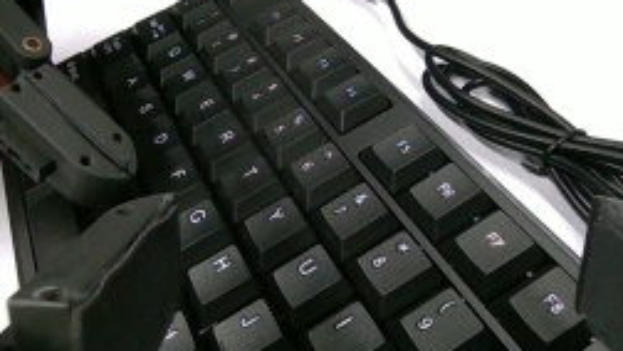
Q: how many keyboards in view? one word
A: One
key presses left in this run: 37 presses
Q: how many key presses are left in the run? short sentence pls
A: There are 37 presses left.
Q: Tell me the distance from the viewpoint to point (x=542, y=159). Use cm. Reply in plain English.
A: It's 15.2 cm away.
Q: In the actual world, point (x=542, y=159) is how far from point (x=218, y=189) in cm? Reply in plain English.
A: ~9.4 cm
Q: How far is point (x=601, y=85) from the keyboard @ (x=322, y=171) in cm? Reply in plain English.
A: Straight line: 10.2 cm.
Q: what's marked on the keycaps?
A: pale letters, numbers and symbols
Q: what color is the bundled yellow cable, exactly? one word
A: Black
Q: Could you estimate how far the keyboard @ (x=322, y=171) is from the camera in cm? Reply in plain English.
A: 15.0 cm from the camera.
